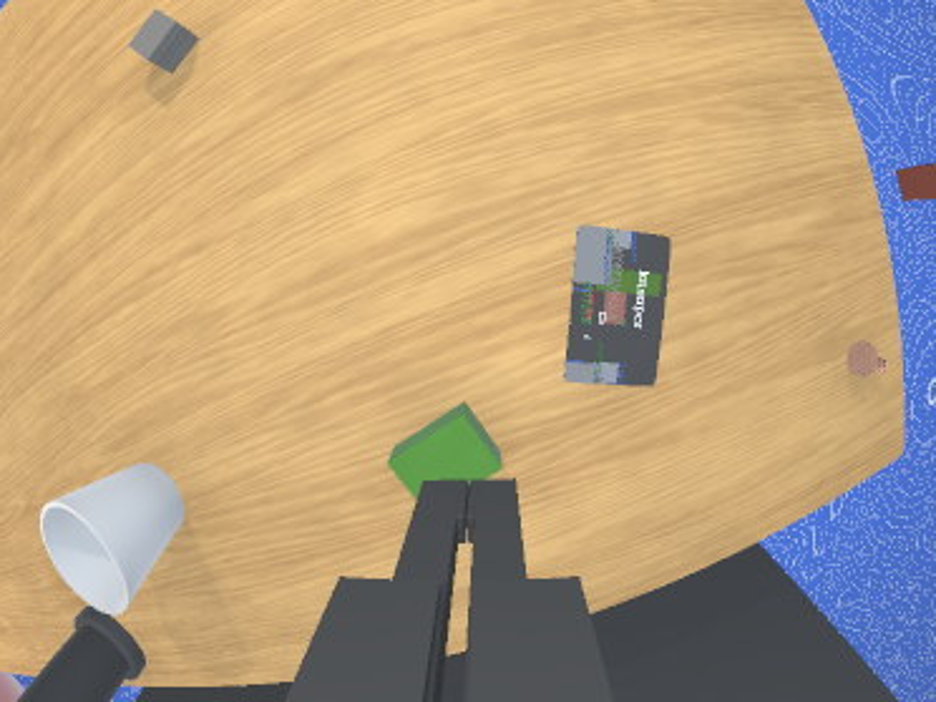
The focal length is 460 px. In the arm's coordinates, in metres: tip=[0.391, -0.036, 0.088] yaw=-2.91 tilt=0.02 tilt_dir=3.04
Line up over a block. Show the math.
Block: pixel (446, 451)
Spot straight below the gripper: (475, 399)
Error right in the picture ≈ -0.016 m
Error up in the picture ≈ -0.020 m
Picture right, in the arm's axes = (cos(yaw), sin(yaw)) = (cos(-2.91), sin(-2.91)) = (-0.973, -0.230)
Picture up, in the arm's axes = (-sin(yaw), cos(yaw)) = (0.230, -0.973)
Move = error right · picture right + error up · picture up = -0.016 · (-0.973, -0.230) + (-0.020) · (0.230, -0.973) = (0.011, 0.023) m
Target = tip + move = (0.391, -0.036) + (0.011, 0.023) = (0.402, -0.013) m
Distance to move = √(0.011² + 0.023²) = 0.025 m
Lined up before moving (within 0.02 m)? 0.025 ≥ 0.02, so no
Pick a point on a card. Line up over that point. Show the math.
Card: pixel (617, 308)
Spot straight below the gripper: (475, 399)
Error right in the picture ≈ 0.078 m
Error up in the picture ≈ 0.049 m
Picture right, in the arm's axes = (cos(yaw), sin(yaw)) = (cos(-2.91), sin(-2.91)) = (-0.973, -0.230)
Picture up, in the arm's axes = (-sin(yaw), cos(yaw)) = (0.230, -0.973)
Move = error right · picture right + error up · picture up = 0.078 · (-0.973, -0.230) + 0.049 · (0.230, -0.973) = (-0.065, -0.066) m
Target = tip + move = (0.391, -0.036) + (-0.065, -0.066) = (0.326, -0.102) m
Distance to move = √((-0.065)² + (-0.066)²) = 0.093 m
Lined up before moving (within 0.02 m)? 0.093 ≥ 0.02, so no
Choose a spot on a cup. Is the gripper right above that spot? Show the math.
Cup: pixel (124, 527)
Spot straight below the gripper: (475, 399)
Error right in the picture ≈ -0.209 m
Error up in the picture ≈ -0.053 m
Picture right, in the arm's axes = (cos(yaw), sin(yaw)) = (cos(-2.91), sin(-2.91)) = (-0.973, -0.230)
Picture up, in the arm's axes = (-sin(yaw), cos(yaw)) = (0.230, -0.973)
Move = error right · picture right + error up · picture up = -0.209 · (-0.973, -0.230) + (-0.053) · (0.230, -0.973) = (0.191, 0.100) m
Target = tip + move = (0.391, -0.036) + (0.191, 0.100) = (0.582, 0.064) m
Distance to move = √(0.191² + 0.100²) = 0.216 m
Lined up (within 0.02 m)? 0.216 ≥ 0.02, so no
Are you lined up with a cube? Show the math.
Cube: pixel (162, 41)
Spot straight below the gripper: (475, 399)
Error right in the picture ≈ -0.185 m
Error up in the picture ≈ 0.229 m
Picture right, in the arm's axes = (cos(yaw), sin(yaw)) = (cos(-2.91), sin(-2.91)) = (-0.973, -0.230)
Picture up, in the arm's axes = (-sin(yaw), cos(yaw)) = (0.230, -0.973)
Move = error right · picture right + error up · picture up = -0.185 · (-0.973, -0.230) + 0.229 · (0.230, -0.973) = (0.233, -0.180) m
Target = tip + move = (0.391, -0.036) + (0.233, -0.180) = (0.624, -0.216) m
Distance to move = √(0.233² + (-0.180)²) = 0.294 m
Lined up (within 0.02 m)? 0.294 ≥ 0.02, so no
